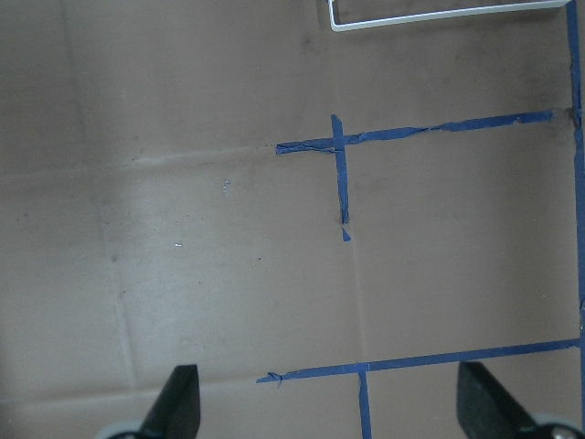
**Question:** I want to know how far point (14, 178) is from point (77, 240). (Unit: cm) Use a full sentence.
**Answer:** The actual distance between point (14, 178) and point (77, 240) is close to 8.8 centimetres.

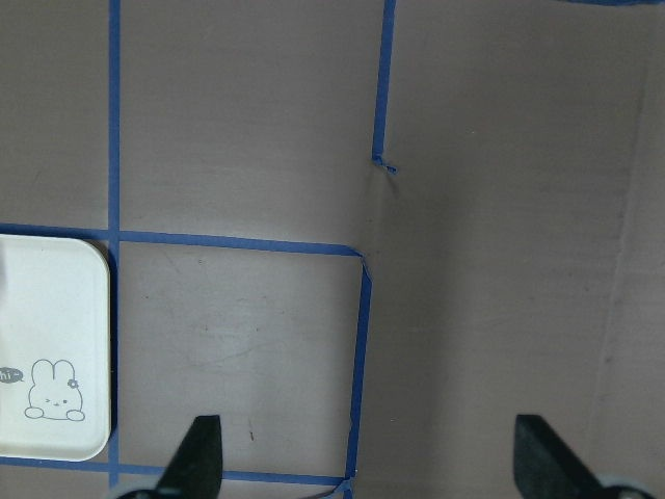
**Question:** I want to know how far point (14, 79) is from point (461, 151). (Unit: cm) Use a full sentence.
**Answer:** The actual distance between point (14, 79) and point (461, 151) is close to 40.9 centimetres.

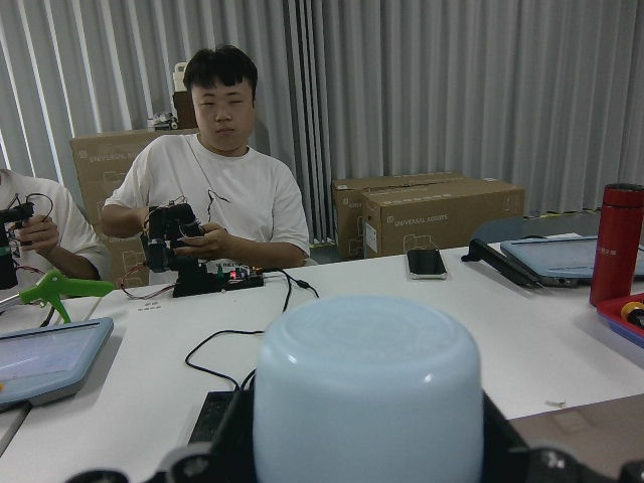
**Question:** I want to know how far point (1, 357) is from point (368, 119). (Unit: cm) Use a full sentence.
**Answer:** The actual distance between point (1, 357) and point (368, 119) is close to 293.0 centimetres.

